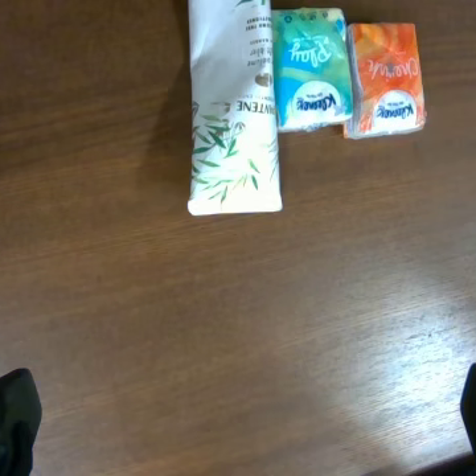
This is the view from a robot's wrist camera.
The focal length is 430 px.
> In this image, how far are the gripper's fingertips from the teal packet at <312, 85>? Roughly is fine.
9in
